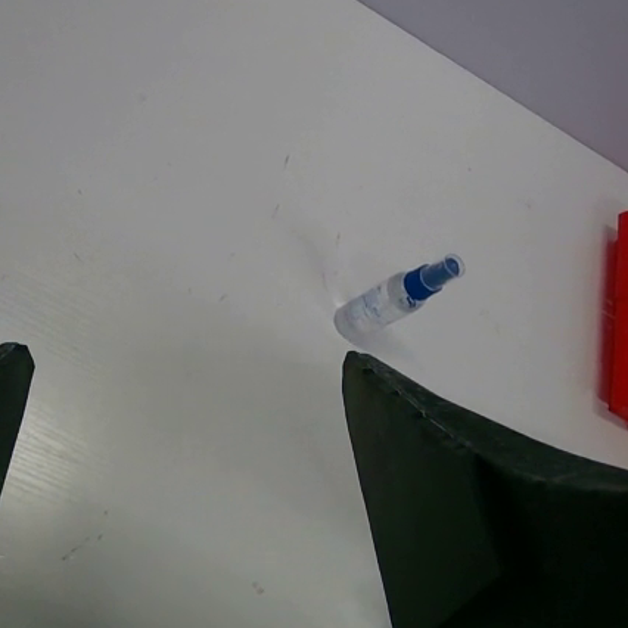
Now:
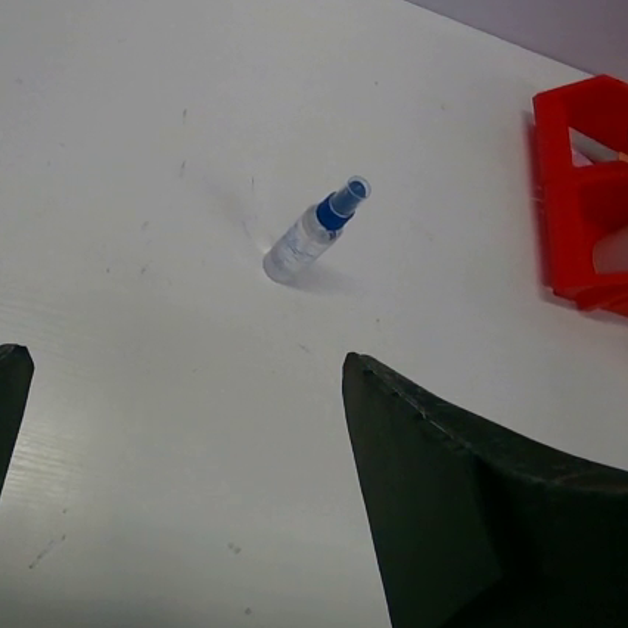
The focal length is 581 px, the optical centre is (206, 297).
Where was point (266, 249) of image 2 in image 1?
[339, 304]
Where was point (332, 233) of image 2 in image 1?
[412, 303]
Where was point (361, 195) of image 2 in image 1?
[455, 273]
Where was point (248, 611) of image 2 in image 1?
out of view
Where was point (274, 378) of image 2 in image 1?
[325, 430]
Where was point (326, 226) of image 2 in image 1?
[410, 294]
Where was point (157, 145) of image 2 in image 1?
[256, 183]
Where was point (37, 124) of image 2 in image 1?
[151, 140]
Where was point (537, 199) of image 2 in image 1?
[606, 313]
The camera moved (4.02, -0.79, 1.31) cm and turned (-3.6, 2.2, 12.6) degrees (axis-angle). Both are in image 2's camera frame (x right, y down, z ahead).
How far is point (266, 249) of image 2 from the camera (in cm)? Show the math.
In image 1: (339, 304)
Lens distortion: small
With the camera's turn undone = (339, 304) rotated by (3.6, -2.2, -12.6) degrees = (311, 241)
Parallax in x = 311 − 266 = 45 px
Pixels from centre = 311 − 206 = 105 px
Depth = (focal length × move right − pixels from centre × move ahead) / parallax = (581 × 4.02 − 105 × 1.31) / 45 = (2335.62 − 137.55) / 45 = 2198.07 / 45 = 48.8 cm
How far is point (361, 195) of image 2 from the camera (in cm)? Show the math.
In image 1: (455, 273)
Lens distortion: small
With the camera's turn undone = (455, 273) rotated by (3.6, -2.2, -12.6) degrees = (416, 186)
Parallax in x = 416 − 361 = 55 px
Pixels from centre = 416 − 206 = 210 px
Depth = (focal length × move right − pixels from centre × move ahead) / parallax = (581 × 4.02 − 210 × 1.31) / 55 = (2335.62 − 275.1) / 55 = 2060.52 / 55 = 37.5 cm
